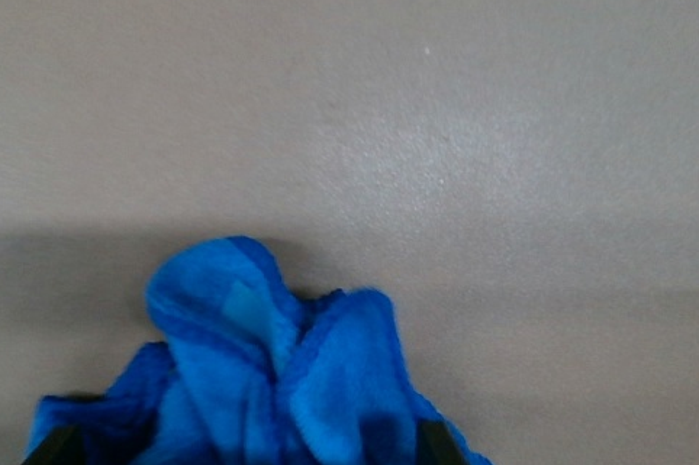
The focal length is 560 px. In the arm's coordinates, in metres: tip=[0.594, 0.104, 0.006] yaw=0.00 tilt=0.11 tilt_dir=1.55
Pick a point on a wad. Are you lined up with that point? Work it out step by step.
Wad: pixel (257, 373)
Spot straight below the gripper: (250, 433)
Offset right in the image ≈ 0.003 m
Offset up in the image ≈ 0.024 m
Image right, in the arm's axes = (cos(yaw), sin(yaw)) = (cos(0.00), sin(0.00)) = (1.000, 0.000)
Image up, in the arm's axes = (-sin(yaw), cos(yaw)) = (0.000, 1.000)
Move = offset right · image right + offset up · image up = 0.003 · (1.000, 0.000) + 0.024 · (0.000, 1.000) = (0.003, 0.024) m
New position = tip + move = (0.594, 0.104) + (0.003, 0.024) = (0.597, 0.128) m
Length of the move = √(0.003² + 0.024²) = 0.024 m
Lined up (within 0.02 m)? 0.024 ≥ 0.02, so no
